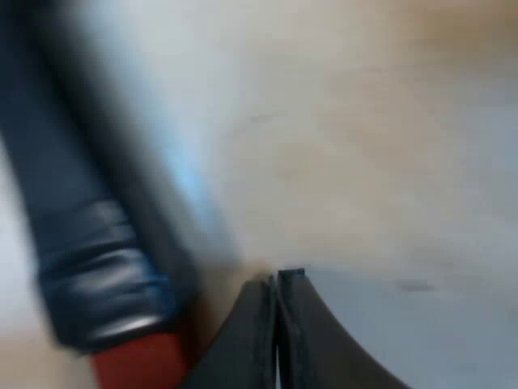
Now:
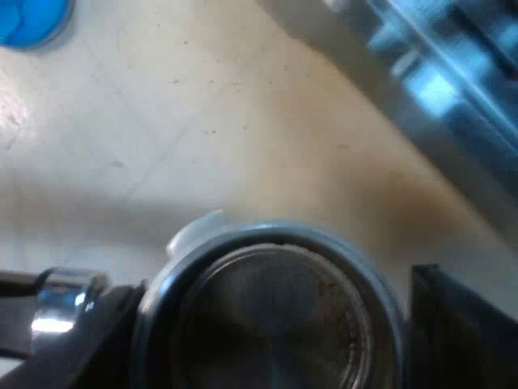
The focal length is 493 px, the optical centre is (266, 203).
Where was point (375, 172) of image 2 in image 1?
out of view
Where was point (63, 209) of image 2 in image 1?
out of view
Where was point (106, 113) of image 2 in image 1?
out of view
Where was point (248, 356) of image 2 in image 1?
out of view
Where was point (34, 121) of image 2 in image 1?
out of view
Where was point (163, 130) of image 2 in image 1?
out of view
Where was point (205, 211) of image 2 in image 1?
out of view
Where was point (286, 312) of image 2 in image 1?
out of view
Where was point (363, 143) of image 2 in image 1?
out of view
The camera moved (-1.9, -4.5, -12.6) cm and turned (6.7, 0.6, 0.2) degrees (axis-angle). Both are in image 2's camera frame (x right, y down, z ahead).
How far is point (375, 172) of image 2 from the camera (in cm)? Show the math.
Same point in image 1: out of view, so can't triangulate
Depth by eye ~ 23.5 cm
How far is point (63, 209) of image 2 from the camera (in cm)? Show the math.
Same point in image 1: out of view, so can't triangulate
Depth by eye ~ 23.2 cm
